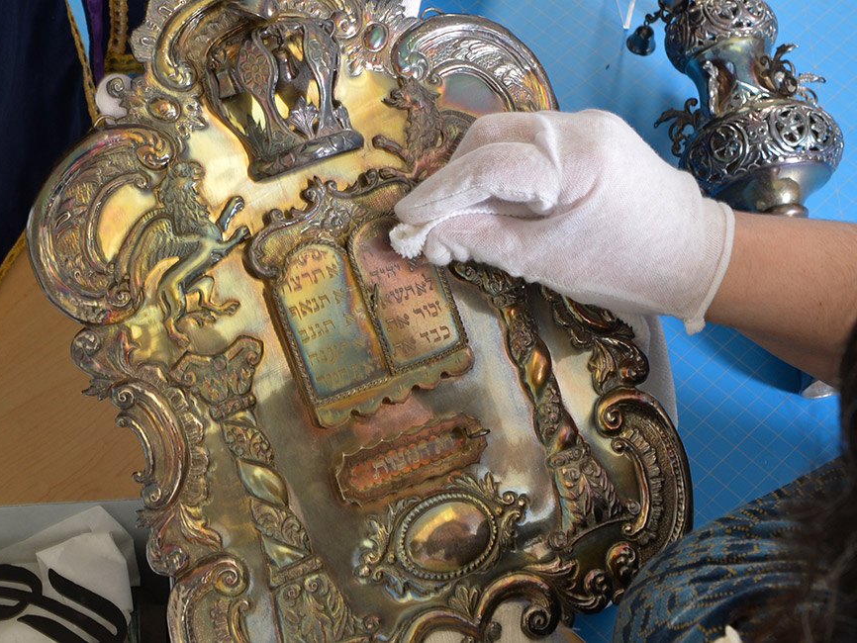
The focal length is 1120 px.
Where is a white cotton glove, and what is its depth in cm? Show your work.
Pixel: (573, 215)
Edges: (425, 181), (730, 249)
Size in the image = √((730 − 425)² + (249 − 181)²) = 312 px
Actual size ≈ 15.5 cm
Distance from the camera = focal length × actual size ÷ size in the image = 1120 × 15.5 ÷ 312 = 55.6 cm
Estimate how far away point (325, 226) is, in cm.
57.6
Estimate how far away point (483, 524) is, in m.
0.567
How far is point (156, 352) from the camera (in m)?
0.551
